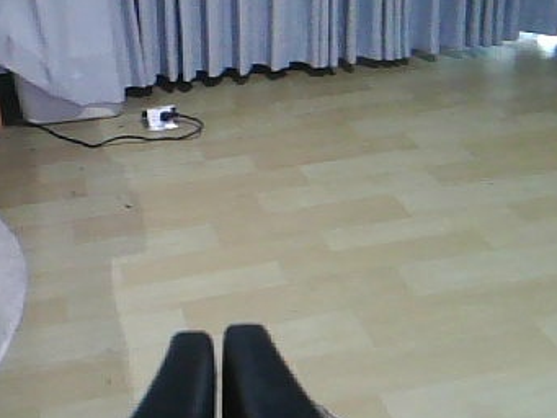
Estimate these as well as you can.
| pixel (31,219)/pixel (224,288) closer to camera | pixel (224,288) |
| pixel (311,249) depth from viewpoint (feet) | 6.3 |
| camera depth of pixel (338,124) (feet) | 8.4 |
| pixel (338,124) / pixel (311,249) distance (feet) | 2.4 |
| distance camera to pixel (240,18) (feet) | 9.1 |
